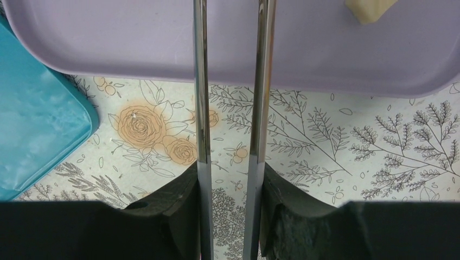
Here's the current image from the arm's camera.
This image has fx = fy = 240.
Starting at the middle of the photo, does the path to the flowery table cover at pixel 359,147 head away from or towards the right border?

towards

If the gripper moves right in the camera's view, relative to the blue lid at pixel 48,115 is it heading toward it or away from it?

away from it

